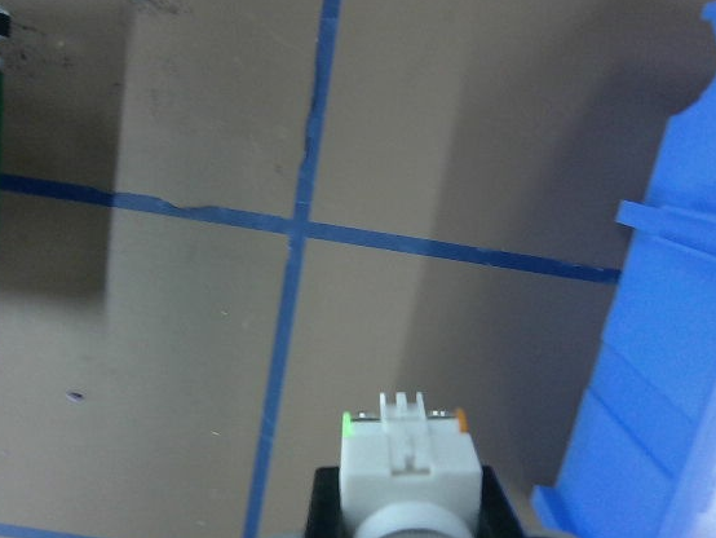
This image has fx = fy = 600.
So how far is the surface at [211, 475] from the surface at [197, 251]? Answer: The straight-line distance between the surface at [211, 475] and the surface at [197, 251] is 15.2 centimetres.
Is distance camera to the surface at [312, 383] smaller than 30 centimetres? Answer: No.
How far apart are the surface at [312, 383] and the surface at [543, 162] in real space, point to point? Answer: The actual distance between the surface at [312, 383] and the surface at [543, 162] is close to 19.7 centimetres.
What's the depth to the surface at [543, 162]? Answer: The distance from the camera to the surface at [543, 162] is 35.2 centimetres.
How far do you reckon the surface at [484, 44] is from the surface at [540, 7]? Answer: The distance separating the surface at [484, 44] and the surface at [540, 7] is roughly 3.6 centimetres.
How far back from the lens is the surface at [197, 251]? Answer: The depth at the surface at [197, 251] is 36.4 centimetres.
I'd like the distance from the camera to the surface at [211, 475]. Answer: The range from the camera to the surface at [211, 475] is 39.7 centimetres.
